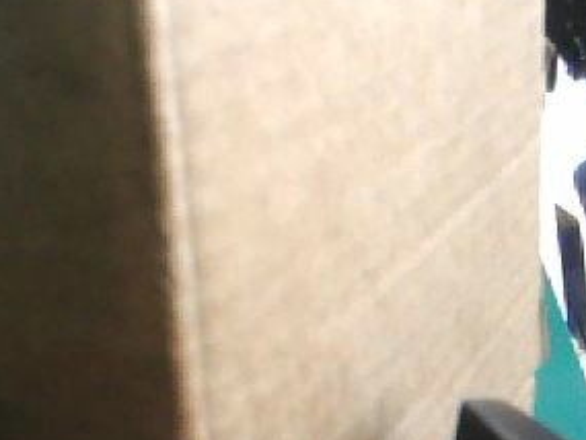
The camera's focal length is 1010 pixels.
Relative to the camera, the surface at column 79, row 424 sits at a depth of 99 millimeters.
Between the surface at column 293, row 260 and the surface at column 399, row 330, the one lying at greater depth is the surface at column 399, row 330.
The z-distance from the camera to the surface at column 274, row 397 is 106 millimeters.
